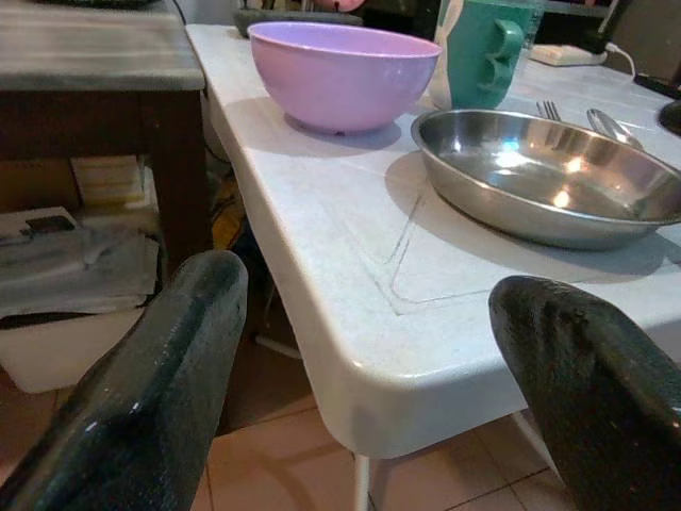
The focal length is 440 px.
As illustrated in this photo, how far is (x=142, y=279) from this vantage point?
2.815 feet

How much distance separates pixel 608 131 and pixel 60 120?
0.514 m

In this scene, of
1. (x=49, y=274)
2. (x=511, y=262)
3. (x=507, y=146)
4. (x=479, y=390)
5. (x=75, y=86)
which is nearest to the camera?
(x=479, y=390)

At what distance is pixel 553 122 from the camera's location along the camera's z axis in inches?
12.03

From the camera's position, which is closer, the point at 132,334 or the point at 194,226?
the point at 132,334

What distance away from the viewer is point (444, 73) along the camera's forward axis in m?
0.396

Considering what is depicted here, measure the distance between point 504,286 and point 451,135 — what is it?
0.718 ft

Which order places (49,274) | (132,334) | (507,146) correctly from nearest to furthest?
(132,334)
(507,146)
(49,274)

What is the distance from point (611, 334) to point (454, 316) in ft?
0.346

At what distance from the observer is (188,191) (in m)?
0.531

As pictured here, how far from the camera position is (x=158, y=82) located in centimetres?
43.1

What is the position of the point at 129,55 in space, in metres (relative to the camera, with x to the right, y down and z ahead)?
(-0.235, -0.217, 0.467)

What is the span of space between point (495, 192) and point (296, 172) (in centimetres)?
12.2

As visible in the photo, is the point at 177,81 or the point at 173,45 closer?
the point at 177,81

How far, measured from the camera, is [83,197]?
96.2 cm

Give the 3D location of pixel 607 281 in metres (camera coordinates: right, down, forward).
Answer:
(0.126, 0.013, 0.205)

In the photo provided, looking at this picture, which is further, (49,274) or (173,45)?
(49,274)

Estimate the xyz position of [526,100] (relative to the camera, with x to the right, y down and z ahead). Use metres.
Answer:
(0.204, -0.173, 0.482)

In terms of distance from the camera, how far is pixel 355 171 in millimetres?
279

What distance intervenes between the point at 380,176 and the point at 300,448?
75.8 cm

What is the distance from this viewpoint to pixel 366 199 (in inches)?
9.79

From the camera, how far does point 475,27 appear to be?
0.354 meters

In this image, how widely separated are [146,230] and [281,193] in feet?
2.732
